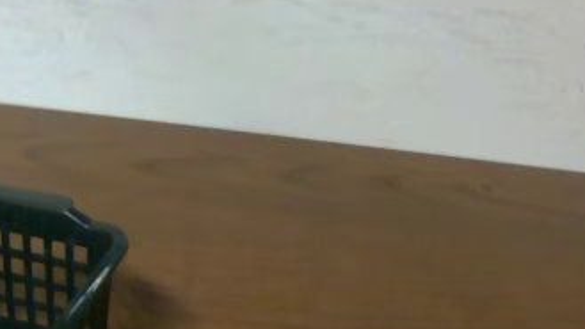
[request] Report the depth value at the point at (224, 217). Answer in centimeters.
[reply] 46.8 cm
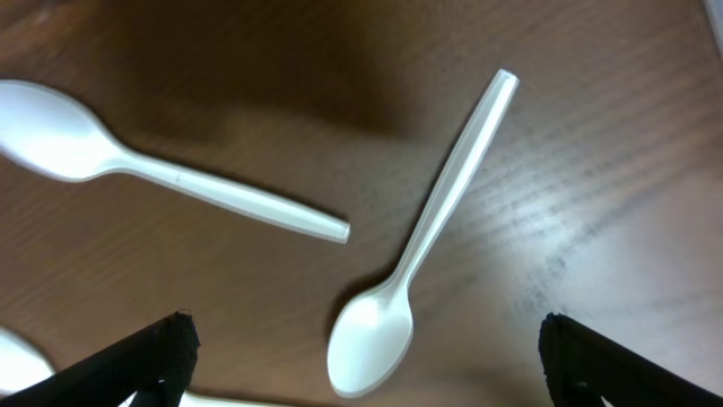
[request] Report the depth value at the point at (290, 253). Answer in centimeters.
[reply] 17.6 cm
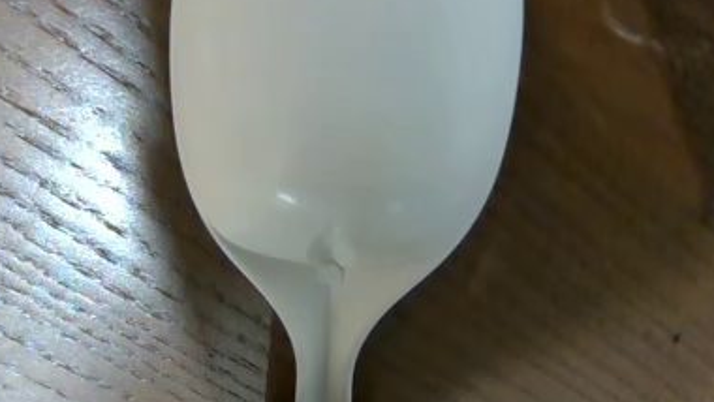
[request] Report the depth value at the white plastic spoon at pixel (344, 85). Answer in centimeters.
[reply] 6.8 cm
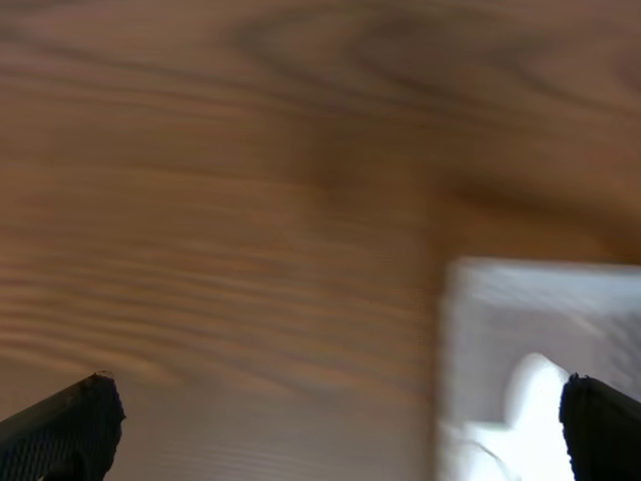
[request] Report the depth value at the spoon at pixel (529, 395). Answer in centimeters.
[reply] 29.8 cm
